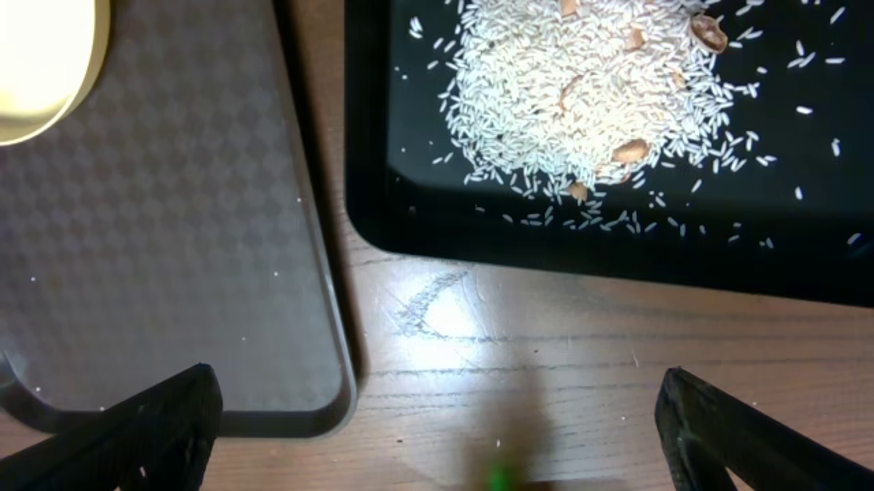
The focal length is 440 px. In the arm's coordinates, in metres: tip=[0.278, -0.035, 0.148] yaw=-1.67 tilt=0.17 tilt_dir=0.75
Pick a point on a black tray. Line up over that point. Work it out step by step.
Black tray: at (411, 202)
Going straight down, the gripper lands at: (472, 218)
Error right in the image ~ -0.034 m
Error up in the image ~ 0.007 m
Image right, in the arm's axes = (cos(yaw), sin(yaw)) = (cos(-1.67), sin(-1.67)) = (-0.099, -0.995)
Image up, in the arm's axes = (-sin(yaw), cos(yaw)) = (0.995, -0.099)
Move = error right * image right + error up * image up = -0.034 * (-0.099, -0.995) + 0.007 * (0.995, -0.099) = (0.010, 0.033) m
Goal = tip + move = (0.278, -0.035) + (0.010, 0.033) = (0.288, -0.002) m
Length of the move = sqrt(0.010**2 + 0.033**2) = 0.034 m
Lined up before the move (within 0.02 m)? 0.034 >= 0.02, so no
